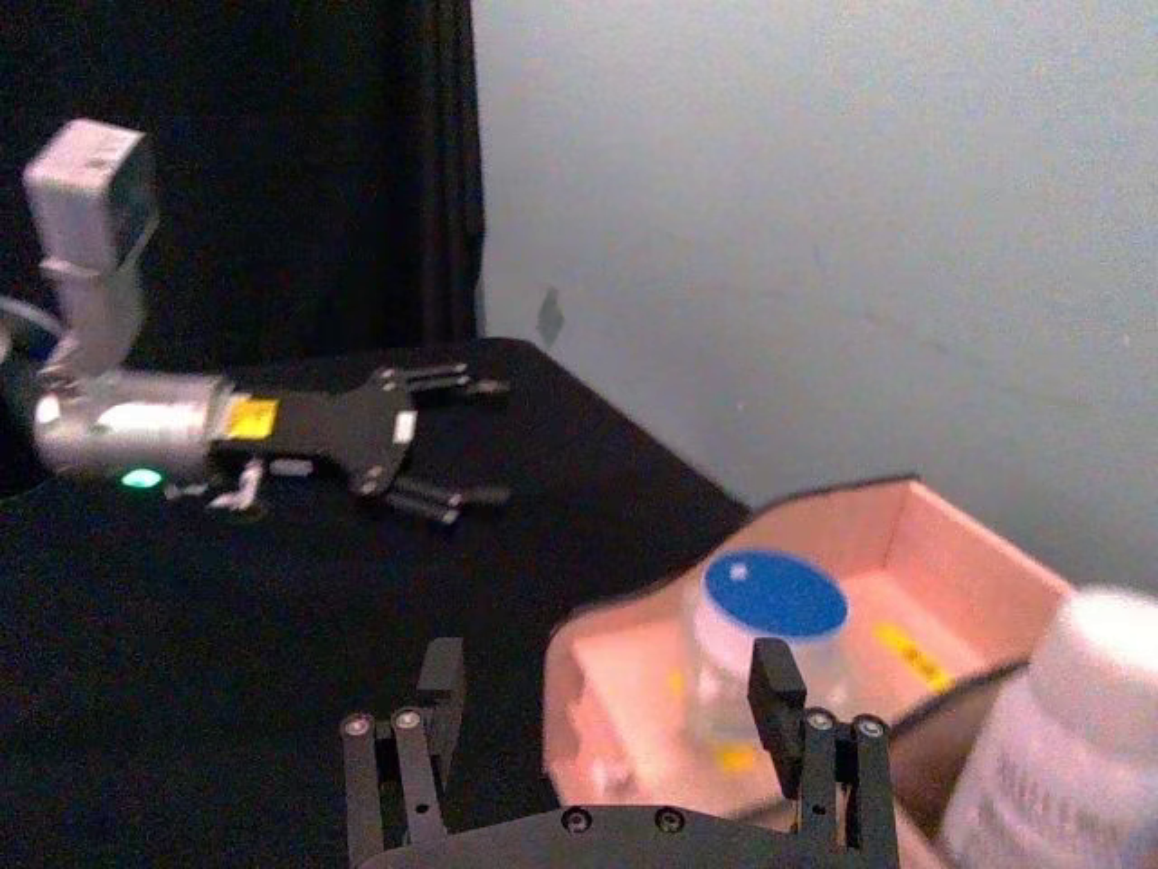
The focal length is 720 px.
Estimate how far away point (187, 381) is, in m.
0.361
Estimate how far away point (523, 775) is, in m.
0.349
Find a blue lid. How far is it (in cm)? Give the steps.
Location: (773, 592)
Edges: (707, 575), (846, 614)
Size in the image = √((846 − 707)² + (614 − 575)²) = 144 px
Actual size ≈ 4.8 cm
Distance = focal length × actual size ÷ size in the image = 720 × 4.8 ÷ 144 = 24.0 cm
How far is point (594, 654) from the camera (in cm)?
30.8
